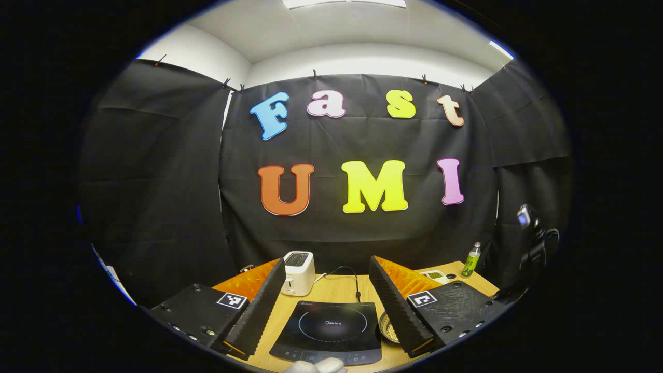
From the look of it, the point at <285, 124> is 0.818 m from the camera.
The depth of the point at <314, 208> is 0.777 m.
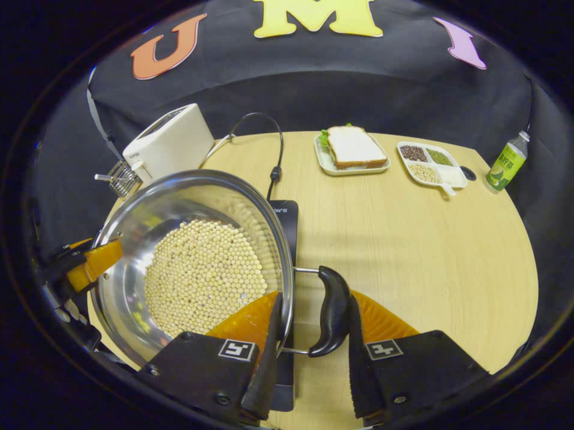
From the look of it, the point at <452, 167> is 0.312 m from the camera.
The depth of the point at <387, 257> is 0.248 m.
